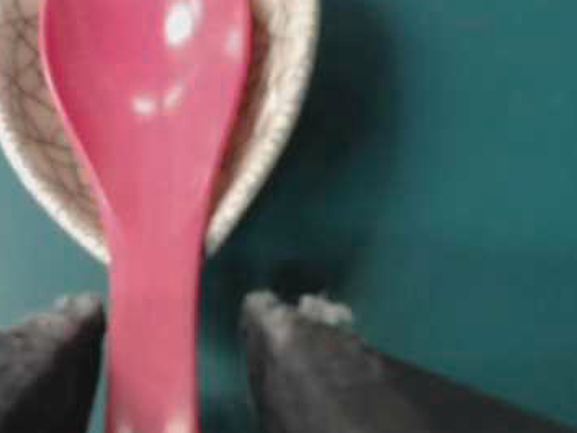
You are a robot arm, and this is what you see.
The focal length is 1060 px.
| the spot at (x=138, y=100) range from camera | 19.4 centimetres. |
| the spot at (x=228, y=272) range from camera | 19.4 centimetres. |
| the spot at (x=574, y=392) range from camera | 17.9 centimetres. |
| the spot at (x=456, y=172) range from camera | 19.9 centimetres. |
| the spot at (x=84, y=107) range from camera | 19.2 centimetres. |
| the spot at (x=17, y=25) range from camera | 19.5 centimetres. |
